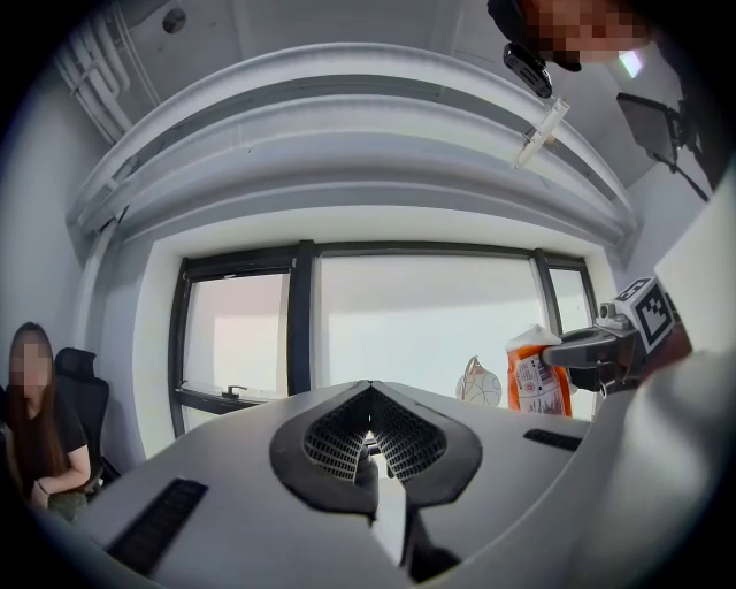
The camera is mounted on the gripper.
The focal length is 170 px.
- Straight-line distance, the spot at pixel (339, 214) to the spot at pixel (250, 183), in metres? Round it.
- Somewhere around 0.54 metres.
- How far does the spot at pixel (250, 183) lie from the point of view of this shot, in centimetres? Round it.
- Approximately 71 centimetres.
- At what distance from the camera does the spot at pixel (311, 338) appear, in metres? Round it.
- Approximately 0.80 metres.
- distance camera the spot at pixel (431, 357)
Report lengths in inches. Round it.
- I'd estimate 35 inches.
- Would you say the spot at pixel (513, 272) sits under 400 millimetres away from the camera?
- No.
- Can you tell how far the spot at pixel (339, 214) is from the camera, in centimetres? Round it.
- I'd say 73 centimetres.
